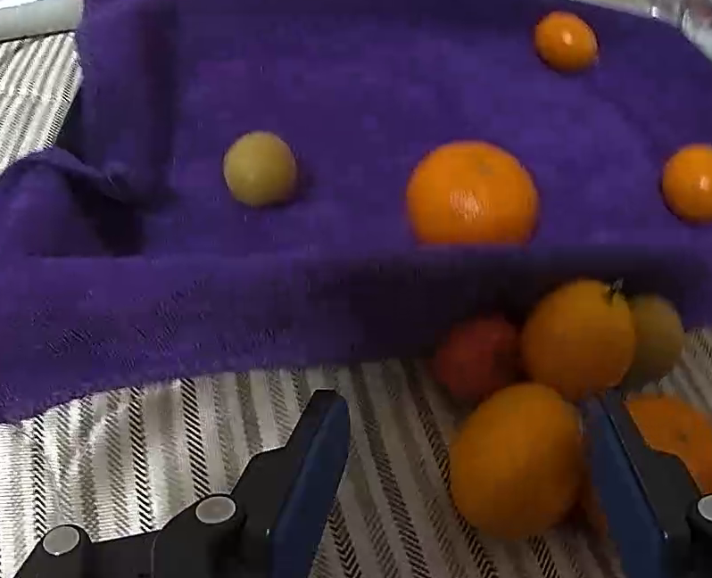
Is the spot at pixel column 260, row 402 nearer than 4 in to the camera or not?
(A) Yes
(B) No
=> (B) No
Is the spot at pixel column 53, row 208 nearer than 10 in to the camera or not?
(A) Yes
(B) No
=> (A) Yes
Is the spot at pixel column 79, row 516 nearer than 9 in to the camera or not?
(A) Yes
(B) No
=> (A) Yes
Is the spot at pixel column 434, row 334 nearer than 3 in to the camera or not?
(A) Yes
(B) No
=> (B) No
